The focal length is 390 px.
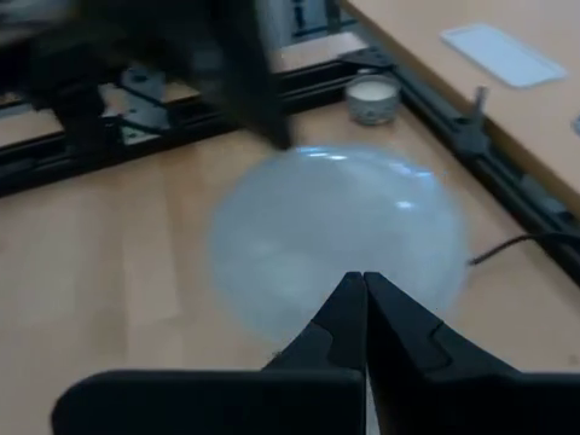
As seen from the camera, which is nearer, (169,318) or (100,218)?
(169,318)

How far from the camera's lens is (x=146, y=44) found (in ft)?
0.507

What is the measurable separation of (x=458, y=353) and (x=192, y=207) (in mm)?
377

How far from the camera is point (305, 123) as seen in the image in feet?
1.599

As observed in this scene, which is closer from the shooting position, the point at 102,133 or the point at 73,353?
the point at 73,353

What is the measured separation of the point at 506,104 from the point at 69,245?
510 millimetres

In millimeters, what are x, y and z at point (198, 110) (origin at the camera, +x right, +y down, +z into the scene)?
(-113, -134, 507)

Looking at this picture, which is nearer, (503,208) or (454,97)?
(503,208)

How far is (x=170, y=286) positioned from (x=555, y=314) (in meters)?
0.308

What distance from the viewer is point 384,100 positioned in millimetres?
442

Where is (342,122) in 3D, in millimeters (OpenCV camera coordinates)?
(65, -116, 479)

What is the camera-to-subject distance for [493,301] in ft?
0.956

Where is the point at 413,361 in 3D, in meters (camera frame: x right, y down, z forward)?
(0.019, 0.022, 0.060)

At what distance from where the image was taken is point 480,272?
310mm

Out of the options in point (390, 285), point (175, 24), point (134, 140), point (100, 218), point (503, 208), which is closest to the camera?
point (390, 285)

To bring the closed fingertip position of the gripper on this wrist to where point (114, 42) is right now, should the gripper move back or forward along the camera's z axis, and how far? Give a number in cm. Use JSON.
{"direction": "forward", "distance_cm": 5.1}

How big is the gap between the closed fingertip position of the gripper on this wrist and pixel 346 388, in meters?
0.075

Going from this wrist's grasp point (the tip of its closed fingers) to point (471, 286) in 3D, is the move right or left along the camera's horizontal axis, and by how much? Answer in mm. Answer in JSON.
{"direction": "right", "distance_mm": 125}

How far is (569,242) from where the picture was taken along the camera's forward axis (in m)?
0.300

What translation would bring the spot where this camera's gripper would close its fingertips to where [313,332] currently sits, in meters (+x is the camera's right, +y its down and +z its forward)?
(-0.016, 0.001, -0.038)

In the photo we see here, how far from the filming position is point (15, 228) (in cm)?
43.0

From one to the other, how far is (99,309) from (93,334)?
22mm

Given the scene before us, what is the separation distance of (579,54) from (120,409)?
26.92 inches

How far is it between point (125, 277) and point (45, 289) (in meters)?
0.072

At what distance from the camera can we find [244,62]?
0.154 m

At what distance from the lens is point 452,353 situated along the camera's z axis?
61mm

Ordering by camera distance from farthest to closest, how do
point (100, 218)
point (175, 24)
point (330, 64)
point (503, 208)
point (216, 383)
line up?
point (330, 64), point (100, 218), point (503, 208), point (175, 24), point (216, 383)
